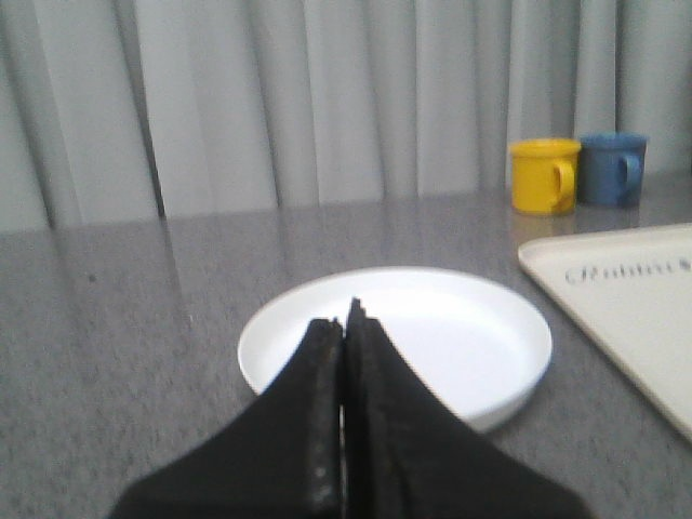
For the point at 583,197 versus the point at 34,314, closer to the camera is the point at 34,314.
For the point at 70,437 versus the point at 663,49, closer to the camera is the point at 70,437.
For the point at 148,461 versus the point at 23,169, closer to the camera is the point at 148,461.
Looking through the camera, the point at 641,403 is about twenty-seven centimetres away.
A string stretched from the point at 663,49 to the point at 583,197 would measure twenty-three centimetres.
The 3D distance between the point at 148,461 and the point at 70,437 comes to six centimetres.
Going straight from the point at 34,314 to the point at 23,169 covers thirty-three centimetres.
